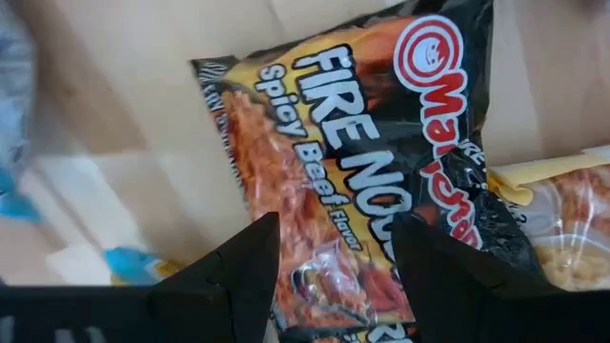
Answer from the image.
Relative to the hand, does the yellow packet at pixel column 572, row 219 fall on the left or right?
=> right
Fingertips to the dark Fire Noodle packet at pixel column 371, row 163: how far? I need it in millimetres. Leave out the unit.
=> 25
